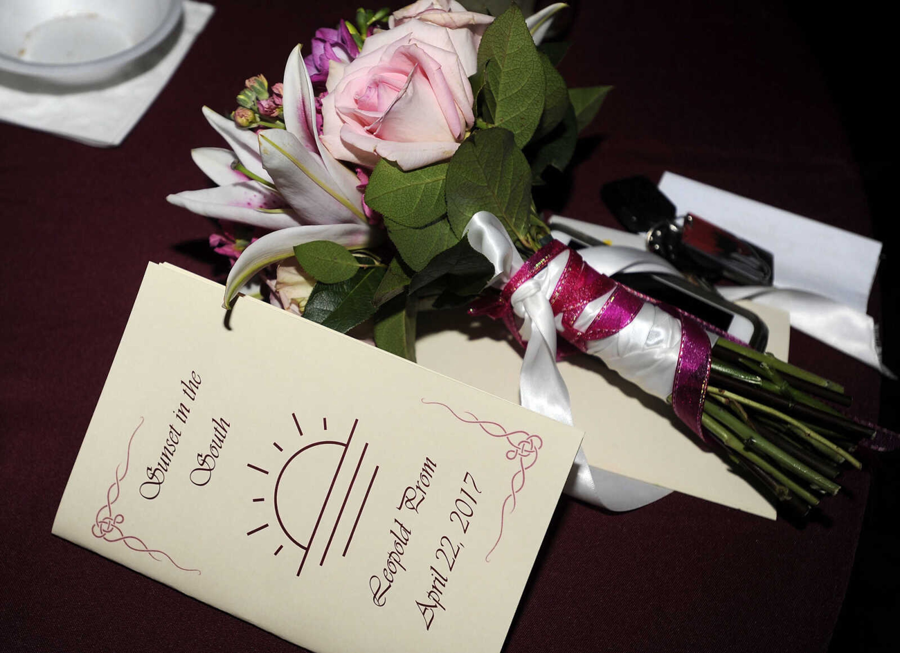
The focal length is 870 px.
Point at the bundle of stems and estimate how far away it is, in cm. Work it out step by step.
Pixel: (779, 425)
Edge pixels: (713, 347), (839, 489)
Size in pixels = √((839 - 713)² + (489 - 347)²) = 190 px
Actual size ≈ 8.7 cm
Depth = focal length · actual size / size in pixels = 870 · 8.7 / 190 = 39.8 cm
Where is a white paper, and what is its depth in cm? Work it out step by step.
Pixel: (602, 407)
Edge pixels: (418, 332), (772, 507)
Size in pixels = √((772 - 418)² + (507 - 332)²) = 395 px
Actual size ≈ 19.3 cm
Depth = focal length · actual size / size in pixels = 870 · 19.3 / 395 = 42.5 cm
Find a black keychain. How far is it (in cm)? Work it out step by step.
Pixel: (685, 236)
Edge pixels: (602, 189), (771, 282)
Size in pixels = √((771 - 602)² + (282 - 189)²) = 193 px
Actual size ≈ 10.5 cm
Depth = focal length · actual size / size in pixels = 870 · 10.5 / 193 = 47.3 cm
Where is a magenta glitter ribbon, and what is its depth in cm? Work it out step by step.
Pixel: (609, 321)
Edge pixels: (517, 271), (708, 377)
Size in pixels = √((708 - 517)² + (377 - 271)²) = 218 px
Actual size ≈ 9.9 cm
Depth = focal length · actual size / size in pixels = 870 · 9.9 / 218 = 39.5 cm
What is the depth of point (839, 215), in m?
0.494
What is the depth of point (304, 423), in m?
0.353
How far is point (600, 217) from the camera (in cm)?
49.2
